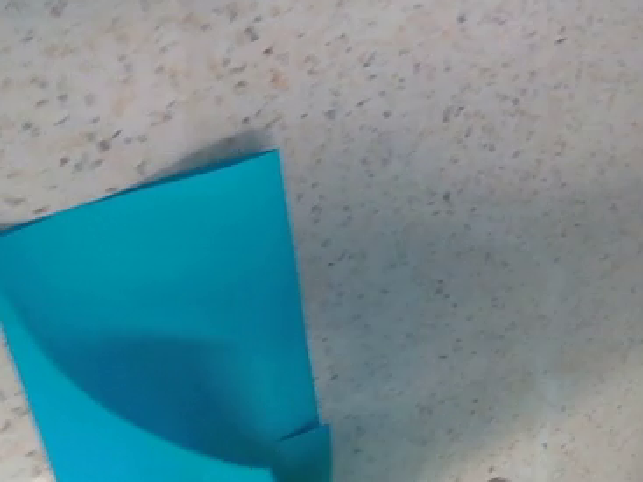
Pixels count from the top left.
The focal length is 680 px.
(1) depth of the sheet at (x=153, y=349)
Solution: Looks like 19.6 cm.
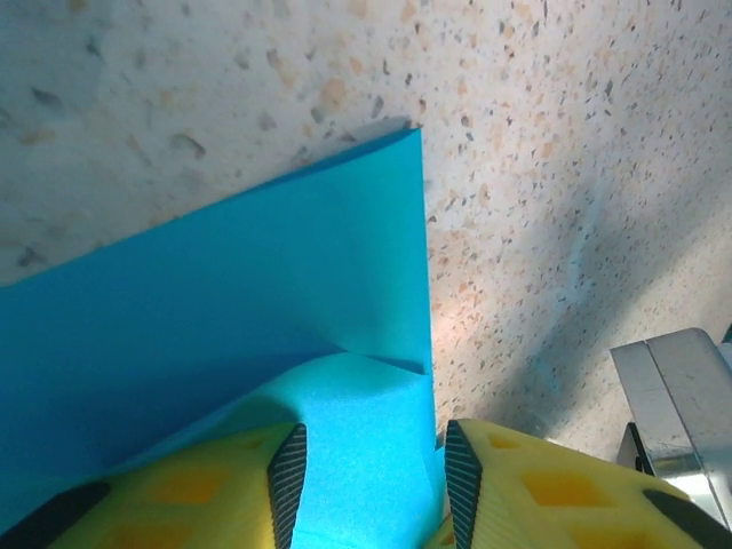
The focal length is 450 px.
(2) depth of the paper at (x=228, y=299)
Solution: Looks like 6.9 cm.
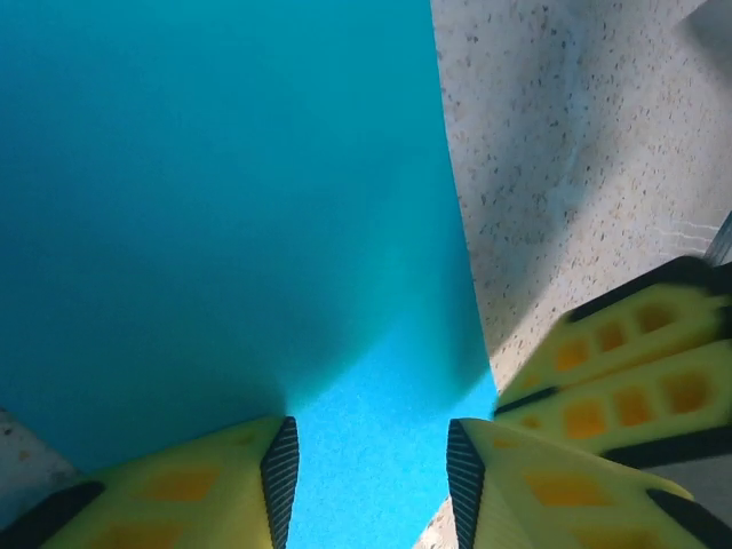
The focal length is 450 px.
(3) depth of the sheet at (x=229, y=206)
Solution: Looks like 7.2 cm.
